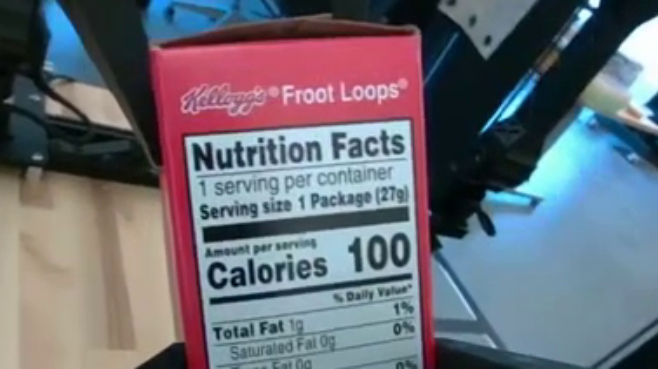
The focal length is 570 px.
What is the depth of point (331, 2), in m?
0.13
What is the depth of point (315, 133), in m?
0.09
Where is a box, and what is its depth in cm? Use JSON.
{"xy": [291, 117], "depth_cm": 9.1}
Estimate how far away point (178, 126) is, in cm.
8.7
